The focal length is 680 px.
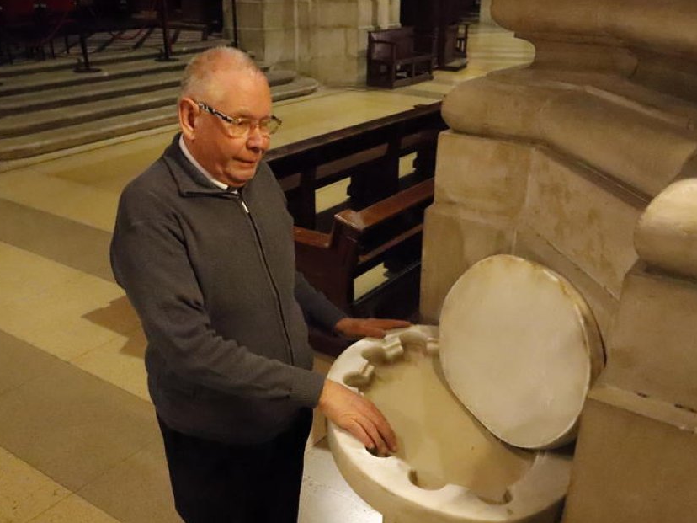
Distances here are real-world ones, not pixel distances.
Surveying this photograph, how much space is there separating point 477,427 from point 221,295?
0.67 m

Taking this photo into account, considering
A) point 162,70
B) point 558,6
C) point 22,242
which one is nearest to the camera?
point 558,6

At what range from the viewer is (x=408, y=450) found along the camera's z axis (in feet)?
5.08

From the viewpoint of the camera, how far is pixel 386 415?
5.37 feet

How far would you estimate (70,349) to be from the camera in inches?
138

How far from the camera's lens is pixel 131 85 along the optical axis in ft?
28.9

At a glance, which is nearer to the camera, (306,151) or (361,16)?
(306,151)

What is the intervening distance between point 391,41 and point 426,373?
9.53 meters

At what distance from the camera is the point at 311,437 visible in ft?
9.04

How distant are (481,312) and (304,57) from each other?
10149 millimetres

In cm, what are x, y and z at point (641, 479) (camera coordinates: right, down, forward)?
(51, 38, 116)

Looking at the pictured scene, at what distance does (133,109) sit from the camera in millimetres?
8332

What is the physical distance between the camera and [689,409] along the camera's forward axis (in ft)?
3.58

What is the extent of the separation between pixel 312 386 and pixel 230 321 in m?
0.23

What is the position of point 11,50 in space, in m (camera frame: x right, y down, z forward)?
(-5.23, -3.27, 10.82)

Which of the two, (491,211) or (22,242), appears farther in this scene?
(22,242)

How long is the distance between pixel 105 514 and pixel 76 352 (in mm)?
1255

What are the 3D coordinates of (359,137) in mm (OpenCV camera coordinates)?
(77, -819, 4525)

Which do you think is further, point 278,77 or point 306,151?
point 278,77

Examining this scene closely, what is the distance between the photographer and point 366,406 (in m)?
1.49

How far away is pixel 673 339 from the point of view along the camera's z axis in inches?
42.0

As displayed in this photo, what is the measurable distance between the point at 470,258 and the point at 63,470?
5.85ft

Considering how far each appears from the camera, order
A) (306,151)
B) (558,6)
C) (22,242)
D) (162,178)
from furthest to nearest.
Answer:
(22,242) → (306,151) → (558,6) → (162,178)
